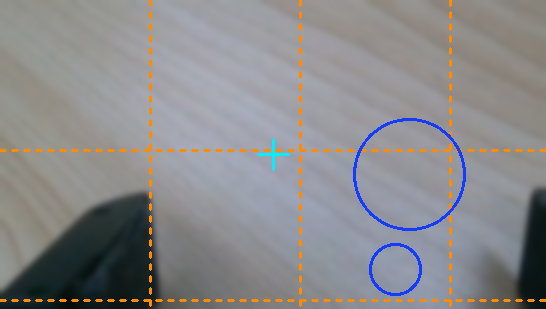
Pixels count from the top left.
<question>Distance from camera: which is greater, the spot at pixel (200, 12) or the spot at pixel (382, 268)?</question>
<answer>The farther one is the spot at pixel (200, 12).</answer>
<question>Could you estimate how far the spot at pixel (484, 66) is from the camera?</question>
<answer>Looks like 13.2 cm.</answer>
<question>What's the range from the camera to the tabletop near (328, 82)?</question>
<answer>Looks like 13.2 cm.</answer>
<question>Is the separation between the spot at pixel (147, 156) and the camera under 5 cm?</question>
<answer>no</answer>
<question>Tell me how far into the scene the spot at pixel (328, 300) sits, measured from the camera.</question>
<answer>10.3 cm from the camera.</answer>
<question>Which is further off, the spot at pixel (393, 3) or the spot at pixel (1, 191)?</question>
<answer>That's the spot at pixel (393, 3).</answer>
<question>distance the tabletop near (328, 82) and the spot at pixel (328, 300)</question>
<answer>~5.7 cm</answer>
